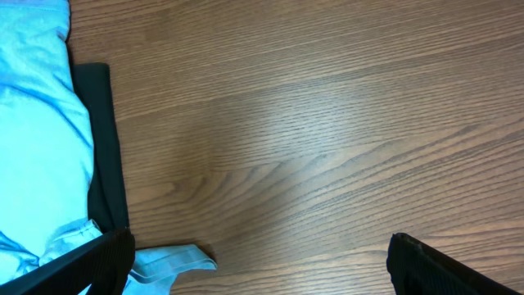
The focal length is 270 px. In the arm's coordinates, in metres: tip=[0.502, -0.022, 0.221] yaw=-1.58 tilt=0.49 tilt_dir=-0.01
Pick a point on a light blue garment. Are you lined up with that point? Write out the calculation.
Light blue garment: at (46, 139)
Going straight down, the gripper lands at: (261, 182)
Gap right in the image ≈ -0.247 m
Gap up in the image ≈ 0.048 m
Image right, in the arm's axes = (cos(yaw), sin(yaw)) = (cos(-1.58), sin(-1.58)) = (-0.009, -1.000)
Image up, in the arm's axes = (-sin(yaw), cos(yaw)) = (1.000, -0.009)
Move = gap right × image right + gap up × image up = -0.247 × (-0.009, -1.000) + 0.048 × (1.000, -0.009) = (0.050, 0.247) m
Goal = tip + move = (0.502, -0.022) + (0.050, 0.247) = (0.552, 0.225) m
Distance to move = √(0.050² + 0.247²) = 0.252 m
Lined up (within 0.02 m)? 0.252 ≥ 0.02, so no
